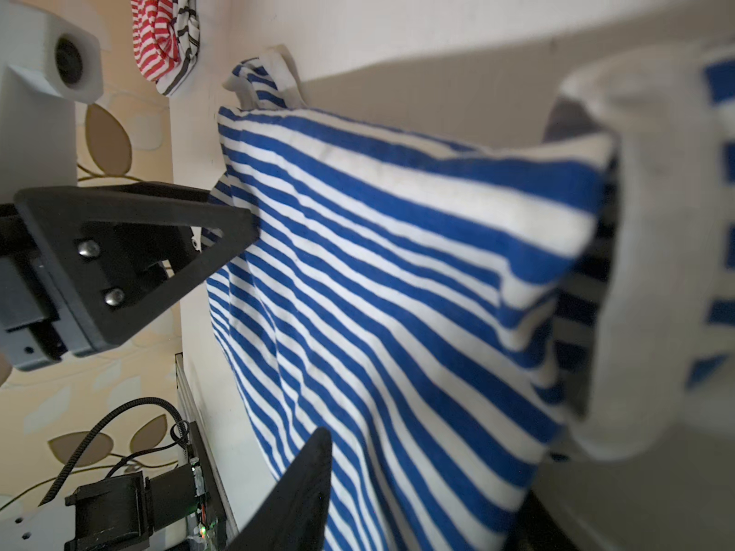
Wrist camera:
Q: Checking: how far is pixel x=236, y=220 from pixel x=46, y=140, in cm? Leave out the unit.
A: 9.1
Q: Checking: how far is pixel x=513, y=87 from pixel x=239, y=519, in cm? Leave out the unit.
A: 46.7
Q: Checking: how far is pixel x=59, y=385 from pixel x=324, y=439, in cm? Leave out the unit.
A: 79.5
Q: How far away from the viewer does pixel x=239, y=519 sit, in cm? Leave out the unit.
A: 37.6
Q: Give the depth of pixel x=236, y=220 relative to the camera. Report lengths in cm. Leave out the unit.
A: 15.4
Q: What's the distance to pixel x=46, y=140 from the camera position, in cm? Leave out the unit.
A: 15.7
